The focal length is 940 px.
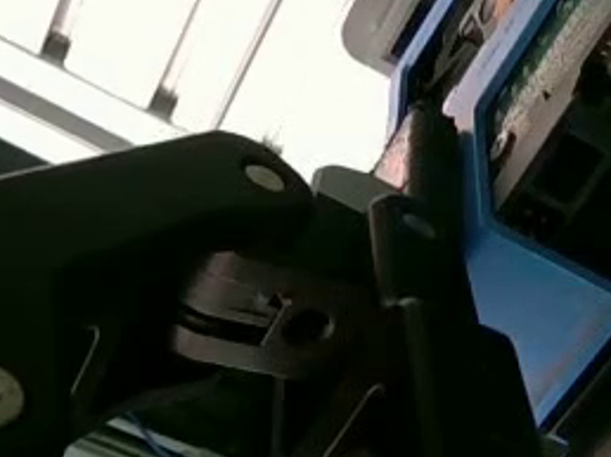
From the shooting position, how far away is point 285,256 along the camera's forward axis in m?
0.108

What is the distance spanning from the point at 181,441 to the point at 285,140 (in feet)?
3.045

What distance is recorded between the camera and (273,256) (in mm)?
107

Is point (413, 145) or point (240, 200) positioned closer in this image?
point (240, 200)

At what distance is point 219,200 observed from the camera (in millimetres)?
104

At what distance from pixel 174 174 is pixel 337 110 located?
0.233m

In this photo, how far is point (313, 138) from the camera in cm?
34.1

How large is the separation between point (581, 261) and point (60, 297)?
0.071 m

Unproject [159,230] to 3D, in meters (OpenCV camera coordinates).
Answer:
(-0.014, 0.000, 0.097)

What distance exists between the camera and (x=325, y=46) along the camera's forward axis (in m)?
0.324

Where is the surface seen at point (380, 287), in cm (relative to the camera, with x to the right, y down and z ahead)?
(0.8, 0.7, 10.3)

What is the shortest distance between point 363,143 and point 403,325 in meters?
0.249

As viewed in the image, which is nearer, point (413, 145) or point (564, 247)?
point (564, 247)

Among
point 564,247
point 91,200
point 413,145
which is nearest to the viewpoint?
point 91,200

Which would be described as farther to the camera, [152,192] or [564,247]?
[564,247]

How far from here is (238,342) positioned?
0.353 ft

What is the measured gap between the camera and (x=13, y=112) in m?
0.352

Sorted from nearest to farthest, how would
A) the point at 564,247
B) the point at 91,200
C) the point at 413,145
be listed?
the point at 91,200 < the point at 564,247 < the point at 413,145

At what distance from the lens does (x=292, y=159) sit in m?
0.345

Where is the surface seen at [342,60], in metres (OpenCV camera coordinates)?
(0.013, -0.057, 0.325)

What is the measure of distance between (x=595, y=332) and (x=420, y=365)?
48mm

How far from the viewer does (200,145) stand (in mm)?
111

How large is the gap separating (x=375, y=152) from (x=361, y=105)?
1.9 centimetres
